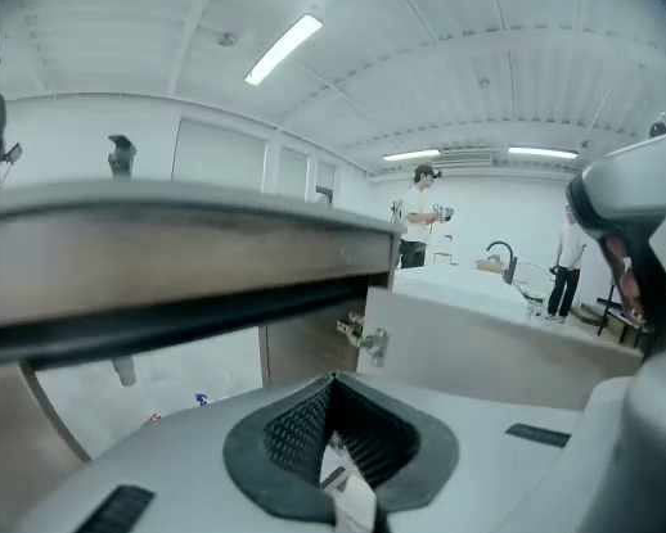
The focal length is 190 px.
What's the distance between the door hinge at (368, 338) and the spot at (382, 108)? 3.61m.
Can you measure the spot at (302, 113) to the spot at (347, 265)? 3.48m.
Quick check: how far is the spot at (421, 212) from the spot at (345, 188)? 3.31m.
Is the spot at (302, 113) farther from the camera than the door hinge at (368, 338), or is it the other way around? The spot at (302, 113).
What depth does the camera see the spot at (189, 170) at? 2.38m.
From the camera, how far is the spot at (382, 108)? 2.62m.
